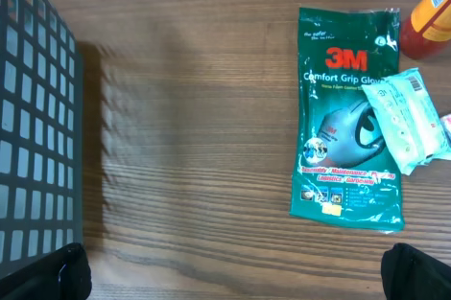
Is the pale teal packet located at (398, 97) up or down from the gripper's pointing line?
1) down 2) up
1
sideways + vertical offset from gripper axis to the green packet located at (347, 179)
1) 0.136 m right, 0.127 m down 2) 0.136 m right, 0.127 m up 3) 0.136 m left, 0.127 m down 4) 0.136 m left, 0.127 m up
1
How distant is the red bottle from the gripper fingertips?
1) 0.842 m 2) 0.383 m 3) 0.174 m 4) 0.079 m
2
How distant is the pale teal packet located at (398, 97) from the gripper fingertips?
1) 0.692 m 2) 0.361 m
2
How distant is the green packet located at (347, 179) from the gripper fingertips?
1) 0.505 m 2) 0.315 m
2
